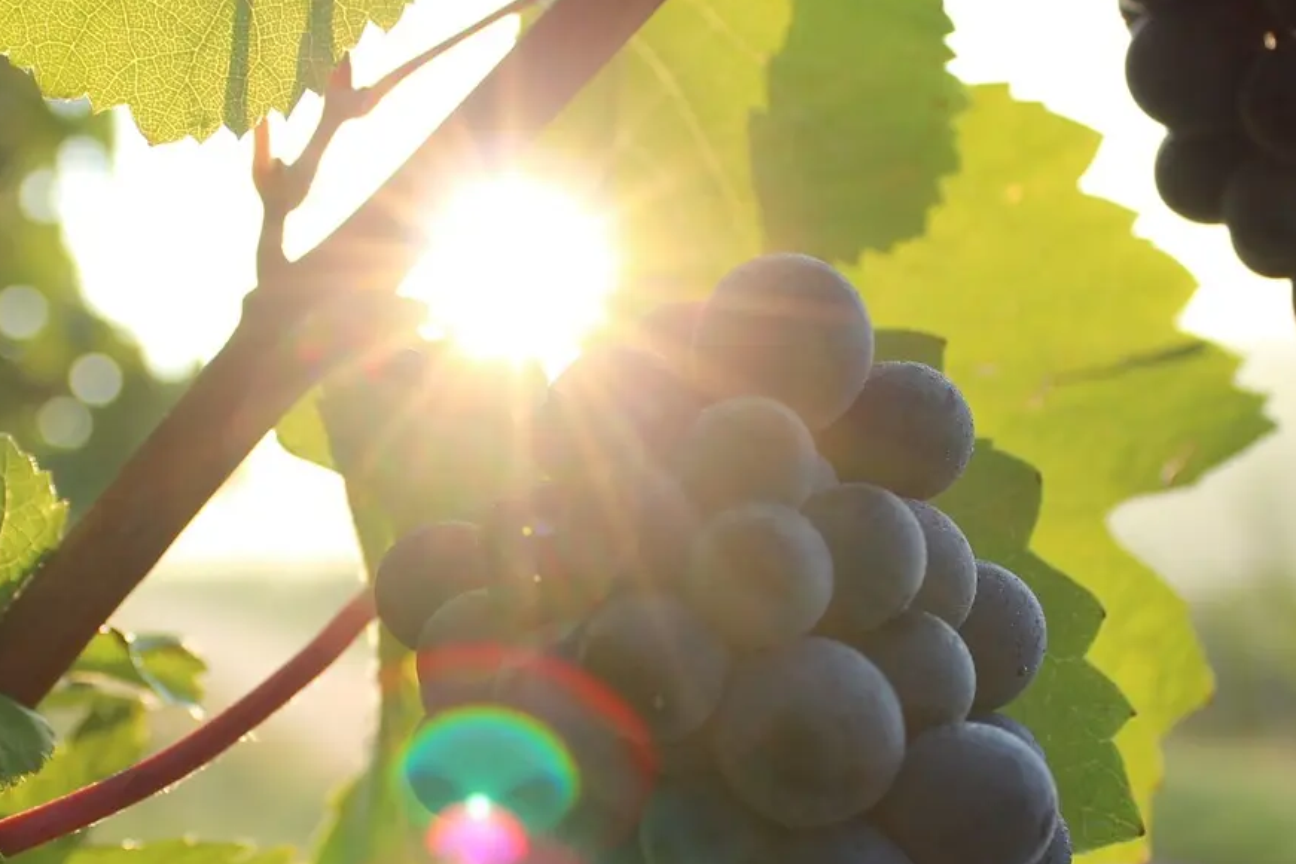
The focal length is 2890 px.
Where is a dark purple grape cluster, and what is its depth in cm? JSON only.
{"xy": [801, 781], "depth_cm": 21.0}
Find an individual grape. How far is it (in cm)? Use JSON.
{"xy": [808, 732], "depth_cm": 20.9}
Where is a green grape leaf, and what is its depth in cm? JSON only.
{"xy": [1072, 384], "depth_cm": 30.9}
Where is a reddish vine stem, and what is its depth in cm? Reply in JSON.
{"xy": [186, 745], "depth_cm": 26.2}
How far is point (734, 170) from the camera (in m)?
0.298
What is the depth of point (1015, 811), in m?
0.212
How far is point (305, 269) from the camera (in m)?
0.250
